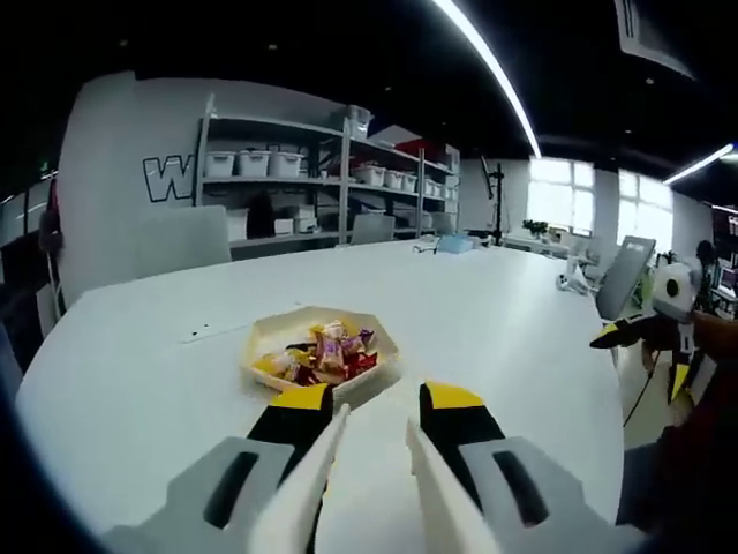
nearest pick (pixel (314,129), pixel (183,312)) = Pixel (183,312).
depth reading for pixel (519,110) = 2252 mm.
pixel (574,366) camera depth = 267 mm.
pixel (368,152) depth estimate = 2898 mm.
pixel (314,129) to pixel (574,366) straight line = 2504 mm.
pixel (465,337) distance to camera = 382 mm.
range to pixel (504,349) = 340 mm.
